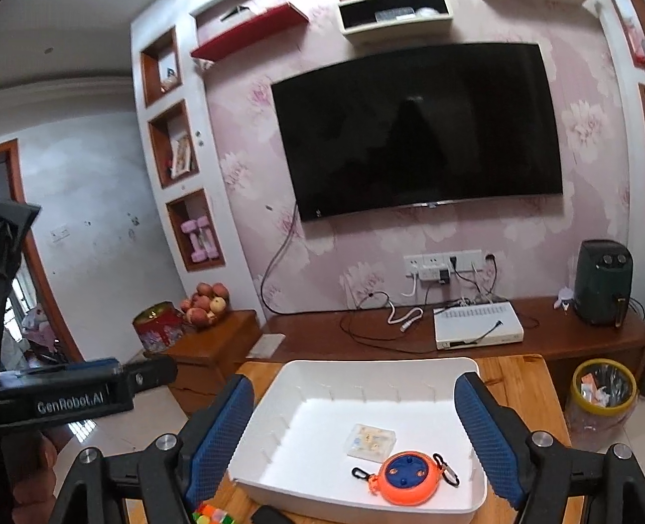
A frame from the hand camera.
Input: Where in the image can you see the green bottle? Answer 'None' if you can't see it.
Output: None
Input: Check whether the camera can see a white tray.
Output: Yes.
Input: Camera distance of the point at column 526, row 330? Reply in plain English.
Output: Maybe 0.912 m.
